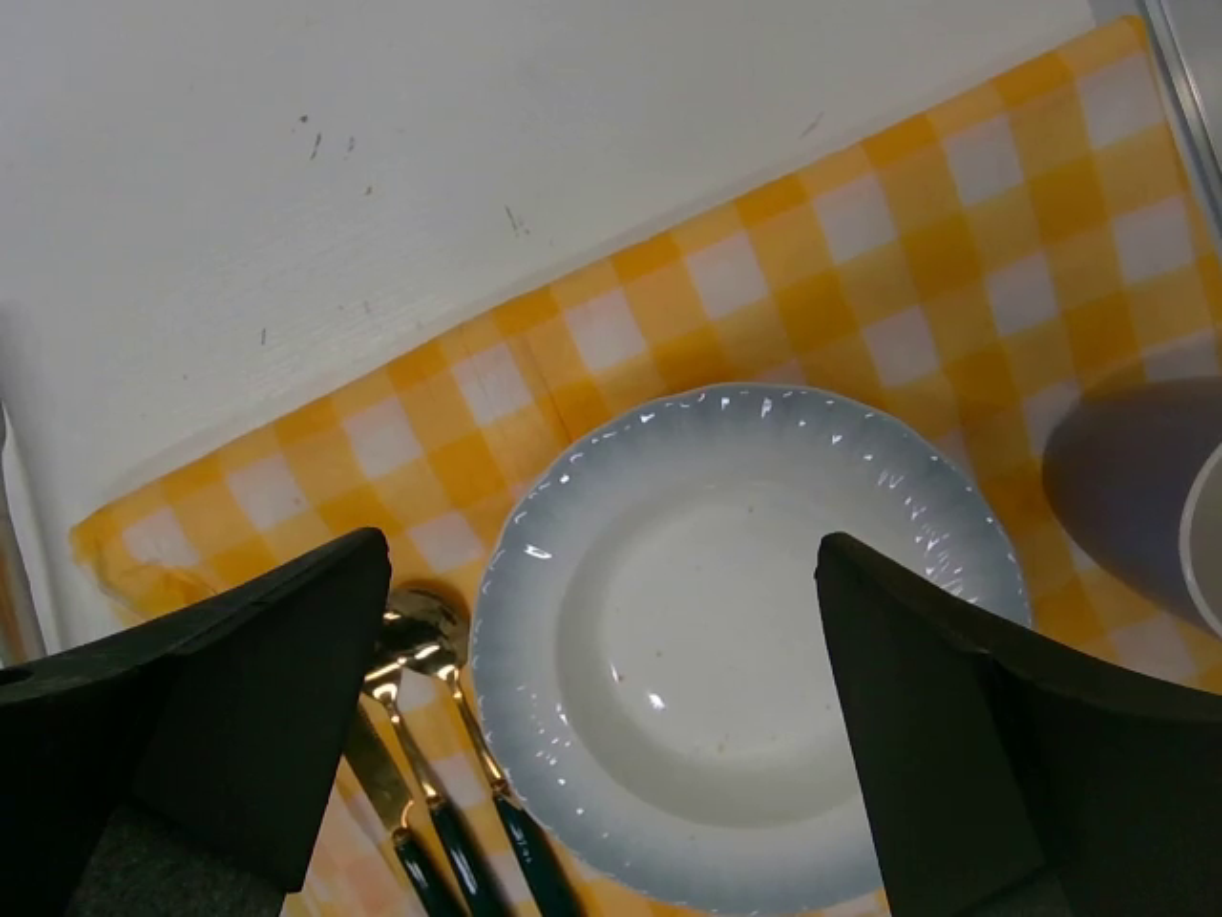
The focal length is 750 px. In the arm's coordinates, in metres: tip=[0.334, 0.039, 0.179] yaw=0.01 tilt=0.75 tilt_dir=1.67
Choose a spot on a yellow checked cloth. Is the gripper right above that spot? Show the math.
Yellow checked cloth: pixel (995, 258)
Where the gripper would land: (643, 463)
Gap right in the picture ≈ 0.131 m
Gap up in the picture ≈ 0.076 m
Picture right, in the arm's axes = (cos(yaw), sin(yaw)) = (cos(0.01), sin(0.01)) = (1.000, 0.010)
Picture up, in the arm's axes = (-sin(yaw), cos(yaw)) = (-0.010, 1.000)
Move = gap right × picture right + gap up × picture up = 0.131 × (1.000, 0.010) + 0.076 × (-0.010, 1.000) = (0.130, 0.077) m
Target = tip + move = (0.334, 0.039) + (0.130, 0.077) = (0.464, 0.116) m
Length of the move = √(0.130² + 0.077²) = 0.151 m
Lined up (within 0.02 m)? 0.151 ≥ 0.02, so no
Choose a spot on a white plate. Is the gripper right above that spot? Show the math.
White plate: pixel (659, 707)
Where the gripper would land: (643, 463)
Gap right in the picture ≈ 0.004 m
Gap up in the picture ≈ -0.107 m
Picture right, in the arm's axes = (cos(yaw), sin(yaw)) = (cos(0.01), sin(0.01)) = (1.000, 0.010)
Picture up, in the arm's axes = (-sin(yaw), cos(yaw)) = (-0.010, 1.000)
Move = gap right × picture right + gap up × picture up = 0.004 × (1.000, 0.010) + (-0.107) × (-0.010, 1.000) = (0.005, -0.107) m
Target = tip + move = (0.334, 0.039) + (0.005, -0.107) = (0.339, -0.068) m
Length of the move = √(0.005² + (-0.107)²) = 0.107 m
Lined up (within 0.02 m)? 0.107 ≥ 0.02, so no
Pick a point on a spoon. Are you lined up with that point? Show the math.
Spoon: pixel (422, 635)
Where the gripper would land: (643, 463)
Gap right in the picture ≈ -0.090 m
Gap up in the picture ≈ -0.071 m
Picture right, in the arm's axes = (cos(yaw), sin(yaw)) = (cos(0.01), sin(0.01)) = (1.000, 0.010)
Picture up, in the arm's axes = (-sin(yaw), cos(yaw)) = (-0.010, 1.000)
Move = gap right × picture right + gap up × picture up = -0.090 × (1.000, 0.010) + (-0.071) × (-0.010, 1.000) = (-0.089, -0.072) m
Target = tip + move = (0.334, 0.039) + (-0.089, -0.072) = (0.245, -0.033) m
Length of the move = √((-0.089)² + (-0.072)²) = 0.114 m
Lined up (within 0.02 m)? 0.114 ≥ 0.02, so no
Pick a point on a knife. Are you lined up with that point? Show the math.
Knife: pixel (371, 763)
Where the gripper would land: (643, 463)
Gap right in the picture ≈ -0.123 m
Gap up in the picture ≈ -0.139 m
Picture right, in the arm's axes = (cos(yaw), sin(yaw)) = (cos(0.01), sin(0.01)) = (1.000, 0.010)
Picture up, in the arm's axes = (-sin(yaw), cos(yaw)) = (-0.010, 1.000)
Move = gap right × picture right + gap up × picture up = -0.123 × (1.000, 0.010) + (-0.139) × (-0.010, 1.000) = (-0.122, -0.140) m
Target = tip + move = (0.334, 0.039) + (-0.122, -0.140) = (0.212, -0.101) m
Length of the move = √((-0.122)² + (-0.140)²) = 0.186 m
Lined up (within 0.02 m)? 0.186 ≥ 0.02, so no
